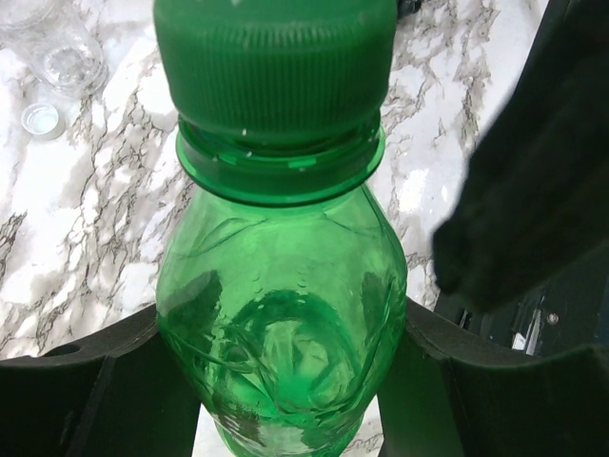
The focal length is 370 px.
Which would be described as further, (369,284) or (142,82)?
(142,82)

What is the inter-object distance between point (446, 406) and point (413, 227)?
1.051ft

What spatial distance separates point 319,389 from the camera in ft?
0.28

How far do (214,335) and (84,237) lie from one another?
1.009 ft

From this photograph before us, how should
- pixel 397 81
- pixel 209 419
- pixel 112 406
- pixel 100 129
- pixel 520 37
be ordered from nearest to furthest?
pixel 112 406 < pixel 209 419 < pixel 100 129 < pixel 397 81 < pixel 520 37

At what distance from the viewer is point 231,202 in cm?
7.6

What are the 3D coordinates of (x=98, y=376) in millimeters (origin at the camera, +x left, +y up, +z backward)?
(35, -24, -63)

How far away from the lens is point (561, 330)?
0.36 m

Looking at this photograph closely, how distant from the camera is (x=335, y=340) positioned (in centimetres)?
8.3

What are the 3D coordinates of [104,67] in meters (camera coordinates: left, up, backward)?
(0.200, 0.164, -0.364)

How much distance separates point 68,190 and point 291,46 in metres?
0.36

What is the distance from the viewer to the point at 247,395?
0.281 feet

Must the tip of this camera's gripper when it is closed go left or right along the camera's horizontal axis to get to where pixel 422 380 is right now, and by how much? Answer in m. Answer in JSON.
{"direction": "right", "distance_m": 0.030}

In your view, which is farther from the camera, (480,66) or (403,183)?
(480,66)

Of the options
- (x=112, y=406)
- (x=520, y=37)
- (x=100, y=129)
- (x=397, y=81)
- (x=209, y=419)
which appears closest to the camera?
(x=112, y=406)

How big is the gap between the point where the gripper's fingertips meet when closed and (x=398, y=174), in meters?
0.26

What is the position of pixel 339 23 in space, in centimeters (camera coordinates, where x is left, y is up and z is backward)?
(-0.5, 3.0, -5.3)

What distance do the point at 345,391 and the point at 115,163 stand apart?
0.34 metres

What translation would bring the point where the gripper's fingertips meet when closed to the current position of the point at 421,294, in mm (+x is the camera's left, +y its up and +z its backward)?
(-116, -40, -209)

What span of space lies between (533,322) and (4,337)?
1.572 ft

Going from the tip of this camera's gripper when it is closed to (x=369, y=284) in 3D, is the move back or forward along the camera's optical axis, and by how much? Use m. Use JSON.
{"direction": "back", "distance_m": 0.064}

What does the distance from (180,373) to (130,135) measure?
0.32m

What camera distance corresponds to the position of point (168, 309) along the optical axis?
88 mm

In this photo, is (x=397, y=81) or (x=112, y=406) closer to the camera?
(x=112, y=406)

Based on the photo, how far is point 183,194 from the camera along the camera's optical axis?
0.35 meters

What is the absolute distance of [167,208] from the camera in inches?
13.59

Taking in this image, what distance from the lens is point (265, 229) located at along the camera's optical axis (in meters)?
0.08
